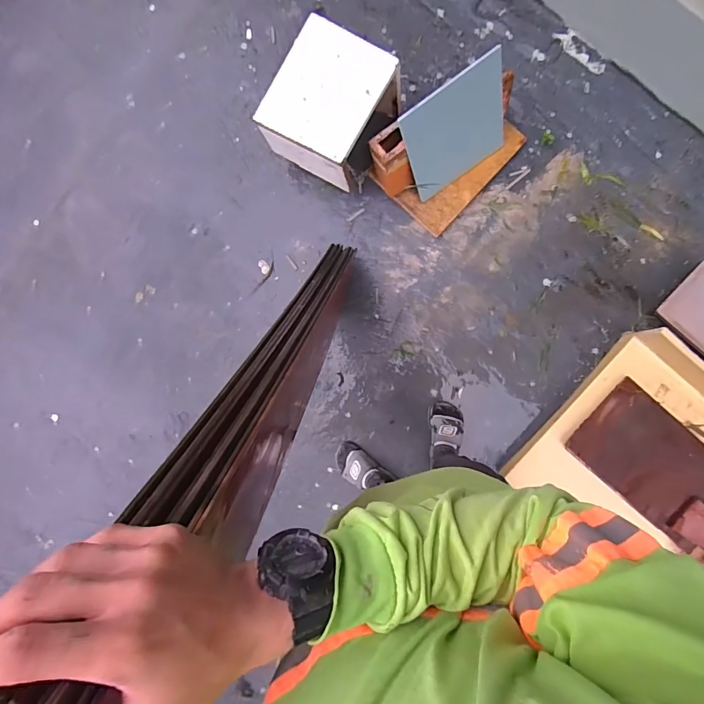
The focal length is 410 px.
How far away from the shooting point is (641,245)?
1.222 m

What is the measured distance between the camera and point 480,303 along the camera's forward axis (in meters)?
1.277

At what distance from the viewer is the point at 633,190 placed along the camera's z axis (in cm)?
122.5

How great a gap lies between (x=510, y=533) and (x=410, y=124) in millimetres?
1043

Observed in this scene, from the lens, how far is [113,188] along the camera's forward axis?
1.385 meters

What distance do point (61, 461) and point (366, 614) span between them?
1.655 metres

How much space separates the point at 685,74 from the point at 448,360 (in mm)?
1049

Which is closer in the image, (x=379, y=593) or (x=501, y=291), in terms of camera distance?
(x=379, y=593)

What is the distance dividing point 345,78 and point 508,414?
1069 millimetres

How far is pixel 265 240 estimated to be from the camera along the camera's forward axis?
4.441 ft

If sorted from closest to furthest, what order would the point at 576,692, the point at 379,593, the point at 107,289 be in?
the point at 576,692 → the point at 379,593 → the point at 107,289

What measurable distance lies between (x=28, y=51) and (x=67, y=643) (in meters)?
1.852

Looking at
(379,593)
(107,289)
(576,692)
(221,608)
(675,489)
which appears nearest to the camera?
(576,692)

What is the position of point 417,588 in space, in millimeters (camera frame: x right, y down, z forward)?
(44, 159, 265)

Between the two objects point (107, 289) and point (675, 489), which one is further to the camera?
point (107, 289)

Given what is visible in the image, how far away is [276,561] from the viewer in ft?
0.835

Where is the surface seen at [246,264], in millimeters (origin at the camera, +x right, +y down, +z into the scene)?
(-343, -287, 1368)

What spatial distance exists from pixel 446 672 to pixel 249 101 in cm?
154.6

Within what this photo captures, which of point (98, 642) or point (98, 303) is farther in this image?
point (98, 303)

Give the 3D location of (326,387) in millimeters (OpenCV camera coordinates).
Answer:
(-81, 120, 1345)

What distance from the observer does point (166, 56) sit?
53.36 inches

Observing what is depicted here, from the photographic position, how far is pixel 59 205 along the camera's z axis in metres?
1.421

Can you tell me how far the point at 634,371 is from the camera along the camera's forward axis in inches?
45.34
